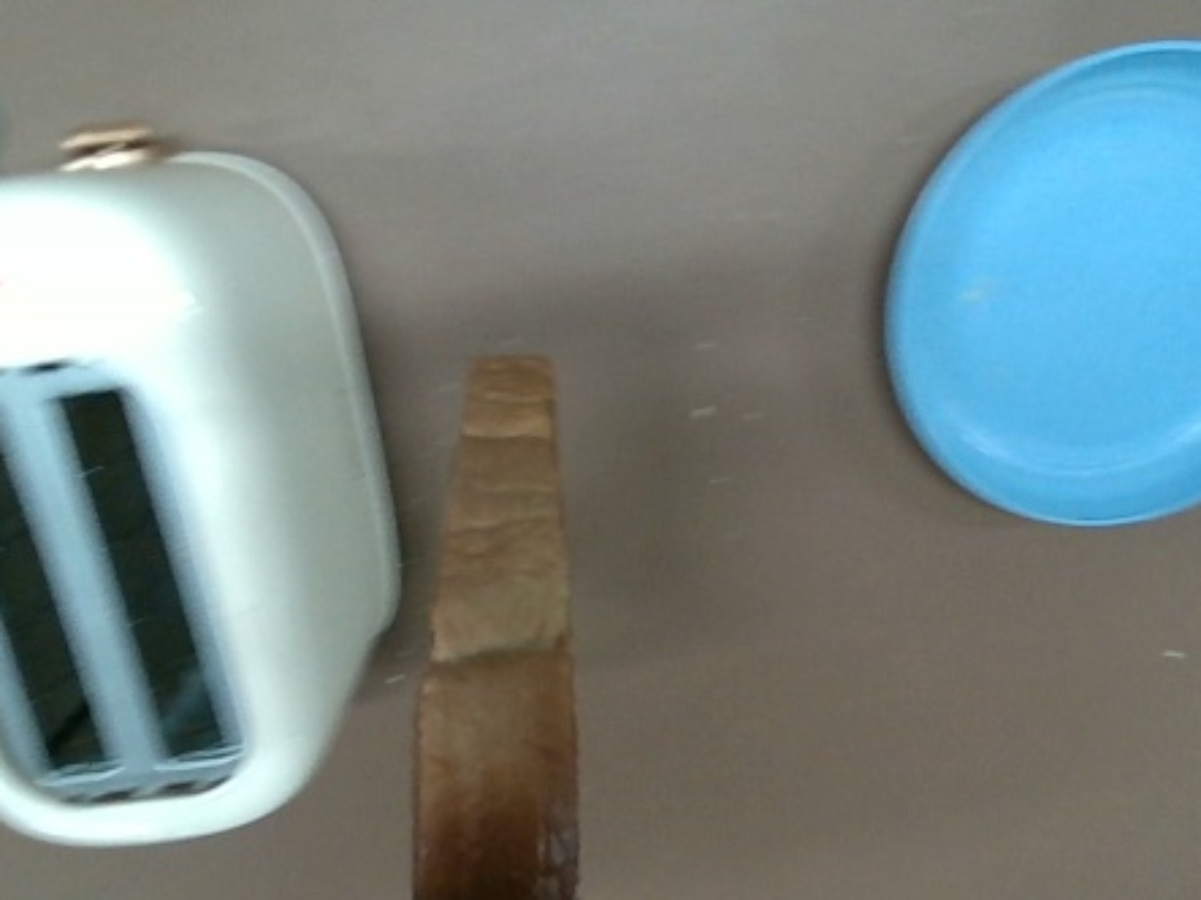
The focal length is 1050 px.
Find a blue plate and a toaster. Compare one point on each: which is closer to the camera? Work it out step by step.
Blue plate: at (1134, 283), depth ≈ 44.5 cm
Toaster: at (85, 383), depth ≈ 30.6 cm
Depths: 30.6 < 44.5
Closer to the camera: toaster
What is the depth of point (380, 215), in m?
0.443
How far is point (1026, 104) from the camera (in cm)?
41.2
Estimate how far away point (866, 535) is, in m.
0.494
